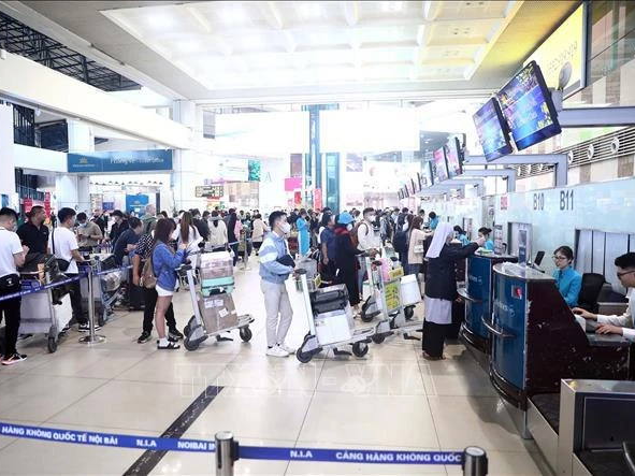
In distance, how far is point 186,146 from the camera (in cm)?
1833

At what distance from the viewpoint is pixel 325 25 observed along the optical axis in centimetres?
1143

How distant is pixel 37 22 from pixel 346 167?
24642 mm

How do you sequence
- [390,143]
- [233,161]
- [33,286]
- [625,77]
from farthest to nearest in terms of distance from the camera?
[233,161], [390,143], [625,77], [33,286]

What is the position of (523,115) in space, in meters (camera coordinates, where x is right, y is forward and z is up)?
(2.83, 6.80, 1.68)

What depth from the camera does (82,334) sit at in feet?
22.6

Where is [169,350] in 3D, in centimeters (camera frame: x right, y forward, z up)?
(-185, 610, -141)

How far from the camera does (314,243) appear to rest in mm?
14619

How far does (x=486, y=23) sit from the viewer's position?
11.4 metres

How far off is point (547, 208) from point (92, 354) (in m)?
6.52

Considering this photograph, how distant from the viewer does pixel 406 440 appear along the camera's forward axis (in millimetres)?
3599

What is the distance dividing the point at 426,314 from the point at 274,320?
176 cm

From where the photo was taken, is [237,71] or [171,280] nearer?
[171,280]

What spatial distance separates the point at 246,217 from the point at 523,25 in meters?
13.6

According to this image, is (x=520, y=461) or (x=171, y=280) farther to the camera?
(x=171, y=280)

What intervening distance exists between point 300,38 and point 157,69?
190 inches

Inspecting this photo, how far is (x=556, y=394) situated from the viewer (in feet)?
11.8

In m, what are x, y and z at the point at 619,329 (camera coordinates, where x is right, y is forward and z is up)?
(2.15, 3.55, -0.65)

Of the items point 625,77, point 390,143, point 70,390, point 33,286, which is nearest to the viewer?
point 70,390

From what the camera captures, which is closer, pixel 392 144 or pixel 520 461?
pixel 520 461

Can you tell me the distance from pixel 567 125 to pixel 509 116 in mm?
1556

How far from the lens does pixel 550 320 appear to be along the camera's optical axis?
11.6 feet

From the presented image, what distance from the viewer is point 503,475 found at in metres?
3.13
